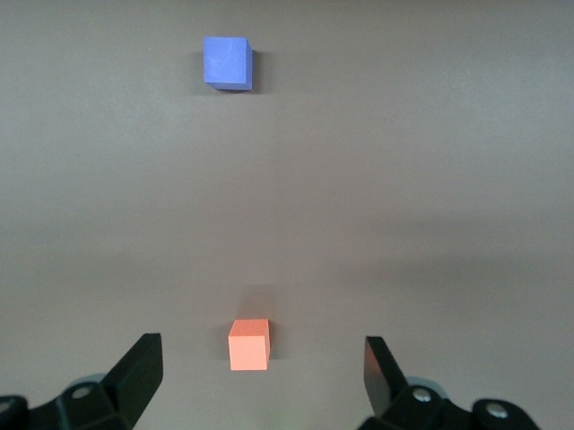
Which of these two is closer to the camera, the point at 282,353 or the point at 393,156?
the point at 393,156

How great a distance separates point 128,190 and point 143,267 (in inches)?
5.40

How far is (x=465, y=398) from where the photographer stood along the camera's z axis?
2.121ft

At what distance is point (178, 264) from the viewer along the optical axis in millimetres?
606

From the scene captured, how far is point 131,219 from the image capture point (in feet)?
1.94

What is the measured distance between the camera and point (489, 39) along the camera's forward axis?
52.0 cm

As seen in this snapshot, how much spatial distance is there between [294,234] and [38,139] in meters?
0.45

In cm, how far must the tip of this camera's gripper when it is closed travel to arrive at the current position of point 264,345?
43.8

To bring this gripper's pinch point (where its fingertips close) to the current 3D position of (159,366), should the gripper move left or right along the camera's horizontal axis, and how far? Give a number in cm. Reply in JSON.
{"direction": "left", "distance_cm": 4.7}

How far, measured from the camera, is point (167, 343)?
63.8cm

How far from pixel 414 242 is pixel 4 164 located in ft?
2.31

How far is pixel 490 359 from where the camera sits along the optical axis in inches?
24.77

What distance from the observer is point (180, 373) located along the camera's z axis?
0.65m

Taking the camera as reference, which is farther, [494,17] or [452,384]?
[452,384]

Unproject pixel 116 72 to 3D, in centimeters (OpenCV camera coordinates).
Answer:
(-27.3, -22.8, 54.3)

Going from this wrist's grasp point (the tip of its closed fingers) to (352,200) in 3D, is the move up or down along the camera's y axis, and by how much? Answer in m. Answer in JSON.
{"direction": "up", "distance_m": 0.087}

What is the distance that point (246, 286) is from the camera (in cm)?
61.2

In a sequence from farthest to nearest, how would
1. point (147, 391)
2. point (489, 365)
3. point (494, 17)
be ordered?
point (489, 365)
point (494, 17)
point (147, 391)

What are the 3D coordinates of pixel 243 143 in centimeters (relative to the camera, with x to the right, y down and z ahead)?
(-7.4, -11.7, 56.1)

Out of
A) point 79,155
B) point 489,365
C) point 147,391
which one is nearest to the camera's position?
point 147,391

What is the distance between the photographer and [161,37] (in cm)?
53.1

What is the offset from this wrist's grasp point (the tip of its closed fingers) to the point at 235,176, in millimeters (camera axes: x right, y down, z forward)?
(-78, -125, 408)

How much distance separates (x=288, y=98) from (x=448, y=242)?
35.9cm

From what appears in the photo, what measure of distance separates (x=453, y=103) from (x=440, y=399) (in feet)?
1.77

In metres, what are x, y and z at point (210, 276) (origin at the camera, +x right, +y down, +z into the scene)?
(-0.139, 0.105, 0.609)

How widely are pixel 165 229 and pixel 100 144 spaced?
17.4 centimetres
